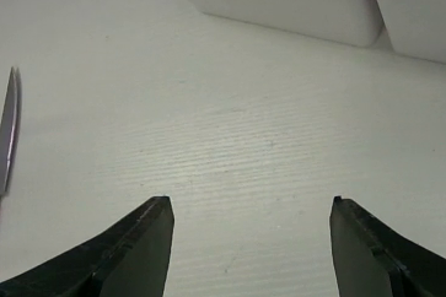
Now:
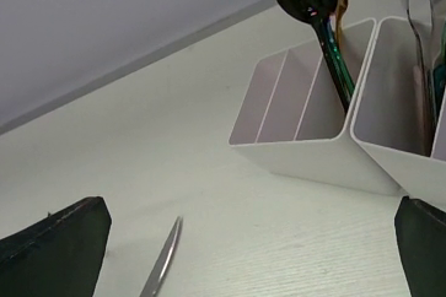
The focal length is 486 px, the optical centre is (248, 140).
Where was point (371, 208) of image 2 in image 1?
[337, 64]
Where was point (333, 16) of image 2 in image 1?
out of view
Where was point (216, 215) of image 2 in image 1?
[128, 68]
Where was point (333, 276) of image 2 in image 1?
[282, 150]
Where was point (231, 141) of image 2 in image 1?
out of view
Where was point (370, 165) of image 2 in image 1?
out of view
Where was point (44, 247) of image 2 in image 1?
on the gripper
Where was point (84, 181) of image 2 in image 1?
out of view
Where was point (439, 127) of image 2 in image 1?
out of view
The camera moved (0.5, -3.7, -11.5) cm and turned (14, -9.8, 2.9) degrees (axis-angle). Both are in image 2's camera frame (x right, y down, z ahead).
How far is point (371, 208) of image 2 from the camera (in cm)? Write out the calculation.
In image 1: (337, 64)
Lens distortion: small
With the camera's turn undone = (337, 64) rotated by (-14, 9.8, -2.9) degrees = (425, 176)
Shift in x = 425 − 371 = 54 px
Pixels from centre = 425 − 248 = 177 px
Depth = (focal length × move right − pixels from centre × move ahead) ÷ shift = (486 × 0.5 − 177 × (-11.5)) ÷ 54 = (243 − (-2035.5)) ÷ 54 = 2278.5 ÷ 54 = 42.2 cm
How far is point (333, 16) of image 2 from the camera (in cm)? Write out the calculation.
In image 1: out of view, so can't triangulate
Estimated depth ≈ 36.1 cm
